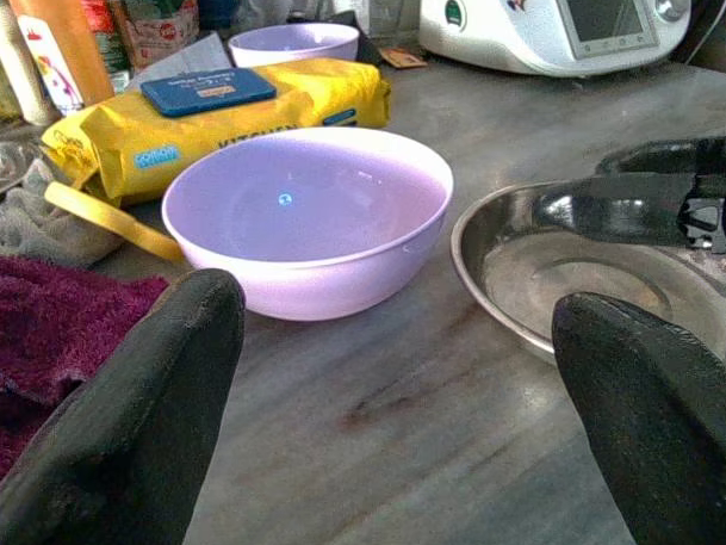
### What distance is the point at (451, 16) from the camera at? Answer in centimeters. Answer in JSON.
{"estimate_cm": 57}

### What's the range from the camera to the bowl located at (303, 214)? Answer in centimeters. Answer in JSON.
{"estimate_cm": 29}

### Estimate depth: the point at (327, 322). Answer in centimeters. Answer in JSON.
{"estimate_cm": 25}

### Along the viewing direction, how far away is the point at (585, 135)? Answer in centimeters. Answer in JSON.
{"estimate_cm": 42}

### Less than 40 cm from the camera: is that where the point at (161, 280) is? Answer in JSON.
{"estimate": true}

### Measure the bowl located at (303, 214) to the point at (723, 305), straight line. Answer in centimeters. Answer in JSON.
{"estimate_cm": 22}

